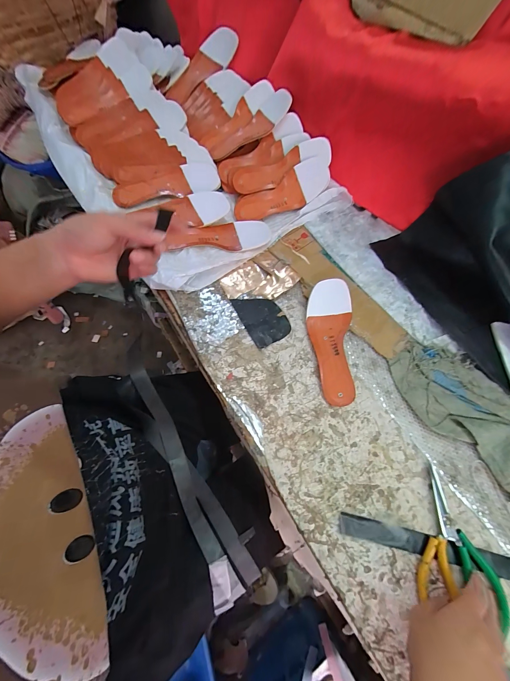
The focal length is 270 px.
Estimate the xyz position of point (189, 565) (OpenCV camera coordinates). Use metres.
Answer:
(-0.089, 0.308, 0.366)

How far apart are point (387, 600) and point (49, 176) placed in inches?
54.94

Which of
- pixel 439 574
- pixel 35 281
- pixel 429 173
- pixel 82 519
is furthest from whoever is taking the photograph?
pixel 429 173

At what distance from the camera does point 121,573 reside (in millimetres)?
301

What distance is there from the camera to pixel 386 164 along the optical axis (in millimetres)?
546

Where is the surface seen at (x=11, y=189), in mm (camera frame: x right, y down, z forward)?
(-1192, -740, 1301)

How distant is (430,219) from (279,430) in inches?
19.95

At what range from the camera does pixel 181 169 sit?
2.018ft

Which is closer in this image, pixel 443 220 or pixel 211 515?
pixel 211 515

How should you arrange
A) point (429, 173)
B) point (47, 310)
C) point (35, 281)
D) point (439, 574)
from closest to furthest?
1. point (35, 281)
2. point (439, 574)
3. point (429, 173)
4. point (47, 310)

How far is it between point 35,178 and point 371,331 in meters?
1.23

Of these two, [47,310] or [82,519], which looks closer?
[82,519]

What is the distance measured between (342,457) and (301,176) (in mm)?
568

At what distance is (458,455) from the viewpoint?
0.41 meters

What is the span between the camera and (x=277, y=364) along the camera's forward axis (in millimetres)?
456

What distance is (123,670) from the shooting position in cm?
31.8

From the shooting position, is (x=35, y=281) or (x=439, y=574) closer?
(x=35, y=281)

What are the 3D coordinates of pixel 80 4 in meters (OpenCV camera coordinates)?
(-0.486, -0.933, 0.741)

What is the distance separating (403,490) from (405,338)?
0.25 meters

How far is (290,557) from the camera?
918 mm

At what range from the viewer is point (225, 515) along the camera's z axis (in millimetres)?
409

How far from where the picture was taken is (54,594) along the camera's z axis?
18.1 centimetres

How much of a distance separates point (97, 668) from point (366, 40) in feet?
2.93
